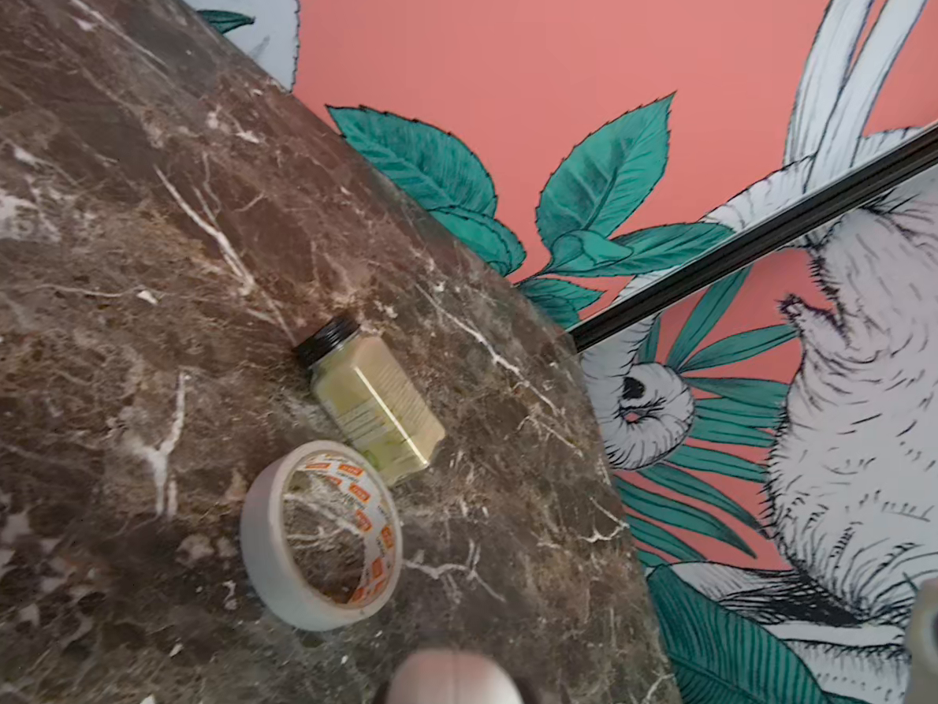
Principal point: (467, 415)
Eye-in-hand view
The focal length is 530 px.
Tell me the x, y and z of the beige bottle as seen from the camera, in centimetres, with x right, y up, z backward. (-5.5, 1.0, -32.1)
Could you estimate the x, y, z coordinates of the white tape roll relative to the camera? I'd like them in centimetres, and the axes are x right, y up, z backward. (-7.3, -2.8, -30.1)
